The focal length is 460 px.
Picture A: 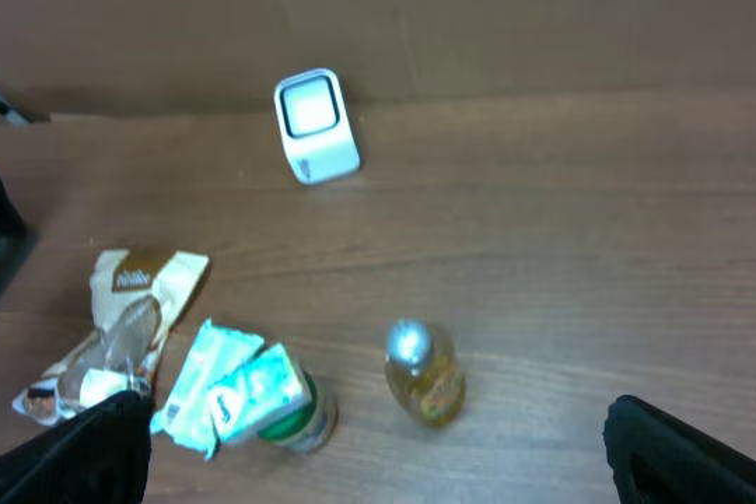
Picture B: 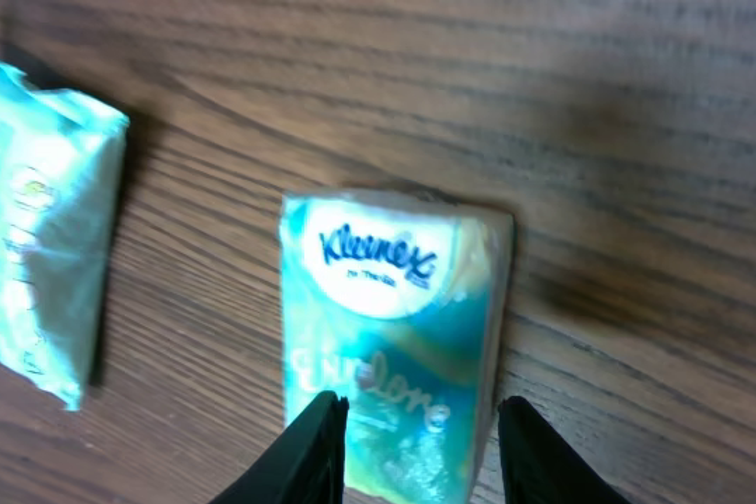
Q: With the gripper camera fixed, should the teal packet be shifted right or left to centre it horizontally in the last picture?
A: right
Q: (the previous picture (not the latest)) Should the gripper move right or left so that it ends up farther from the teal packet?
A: right
